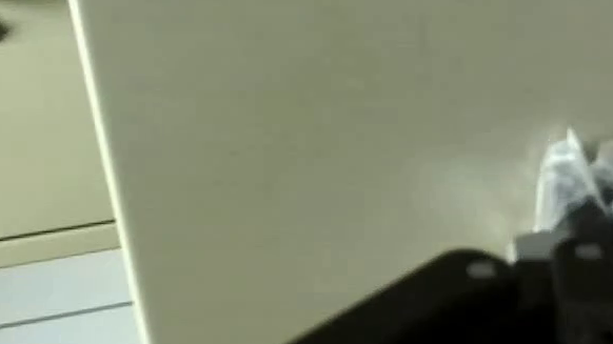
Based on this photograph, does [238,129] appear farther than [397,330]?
Yes

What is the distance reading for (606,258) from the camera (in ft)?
0.39

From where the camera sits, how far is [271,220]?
0.604 ft

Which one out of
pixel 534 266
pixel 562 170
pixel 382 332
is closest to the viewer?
pixel 382 332

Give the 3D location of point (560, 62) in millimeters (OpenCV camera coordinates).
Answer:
(58, -25, 169)

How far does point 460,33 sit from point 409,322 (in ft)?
0.28

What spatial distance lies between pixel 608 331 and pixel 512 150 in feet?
0.28

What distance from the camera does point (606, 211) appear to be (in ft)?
0.45

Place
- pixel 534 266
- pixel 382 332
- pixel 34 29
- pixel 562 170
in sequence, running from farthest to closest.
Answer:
pixel 34 29 → pixel 562 170 → pixel 534 266 → pixel 382 332

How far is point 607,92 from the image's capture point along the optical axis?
0.557 ft

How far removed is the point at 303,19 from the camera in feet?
0.56

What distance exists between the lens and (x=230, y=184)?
0.600 feet

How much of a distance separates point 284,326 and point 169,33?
0.07 metres

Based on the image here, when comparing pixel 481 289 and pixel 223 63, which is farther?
pixel 223 63

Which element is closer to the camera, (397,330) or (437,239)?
(397,330)

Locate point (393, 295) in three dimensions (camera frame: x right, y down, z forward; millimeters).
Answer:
(13, 18, 113)

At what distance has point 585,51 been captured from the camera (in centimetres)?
16.8

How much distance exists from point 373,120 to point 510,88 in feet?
0.11

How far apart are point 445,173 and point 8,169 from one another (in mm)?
664

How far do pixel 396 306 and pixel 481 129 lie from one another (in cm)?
7.6

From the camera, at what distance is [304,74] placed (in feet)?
0.57

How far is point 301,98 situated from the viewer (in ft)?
0.58

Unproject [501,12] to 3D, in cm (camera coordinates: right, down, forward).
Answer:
(4.3, -3.6, 16.7)
